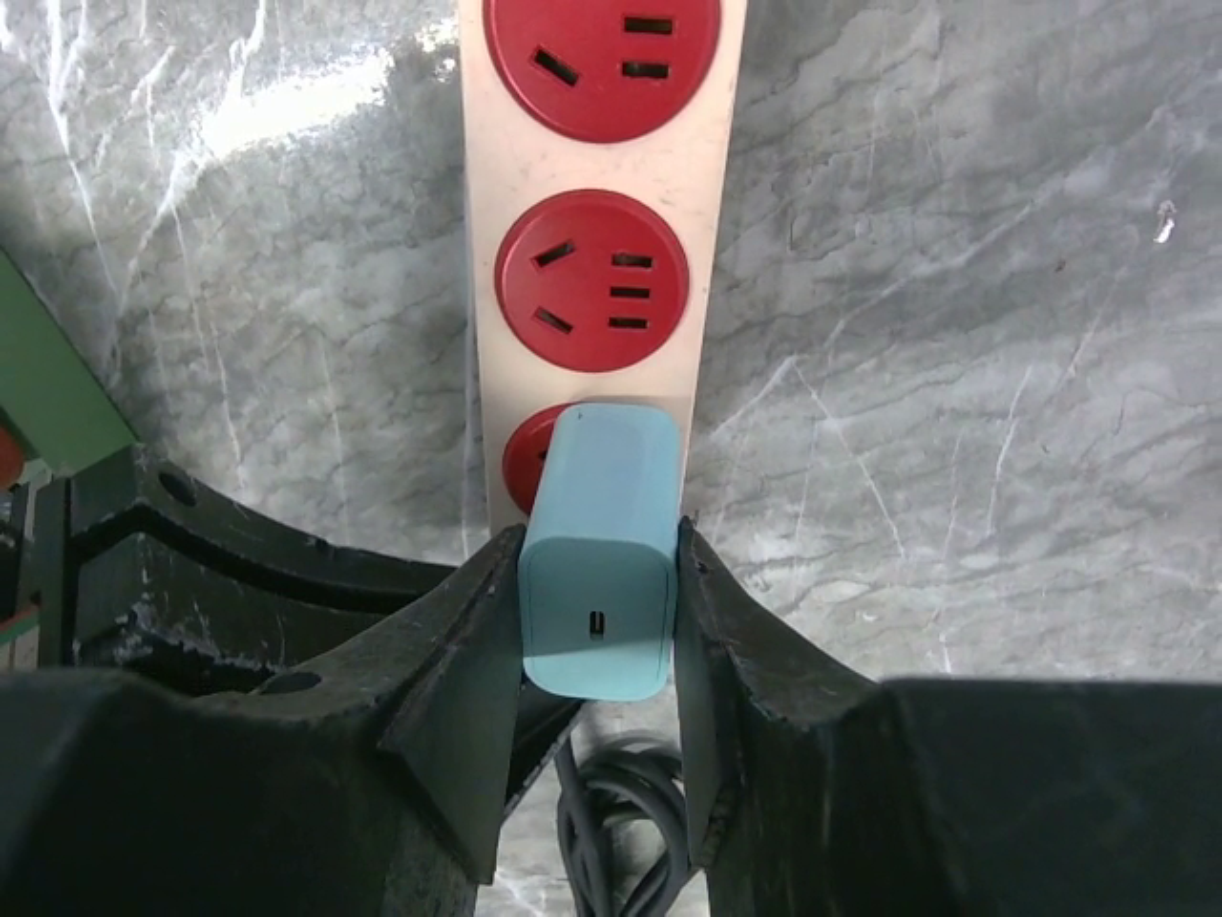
The z-distance from the camera to the teal plug is 5 in.
Tip to tip, the teal plug measures about 2 in.
The width across the teal plug works out to 1 in.
